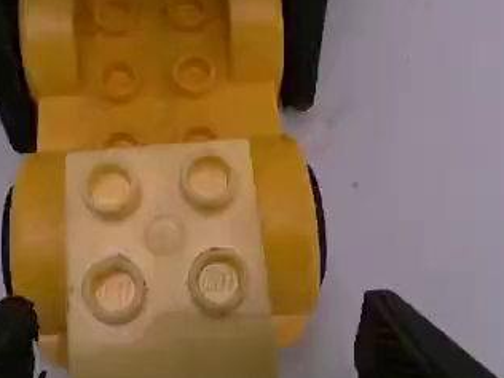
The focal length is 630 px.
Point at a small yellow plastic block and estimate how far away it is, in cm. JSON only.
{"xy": [171, 346], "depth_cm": 9.8}
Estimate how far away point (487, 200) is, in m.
0.146
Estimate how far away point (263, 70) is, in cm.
13.4
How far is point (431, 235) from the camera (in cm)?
14.3
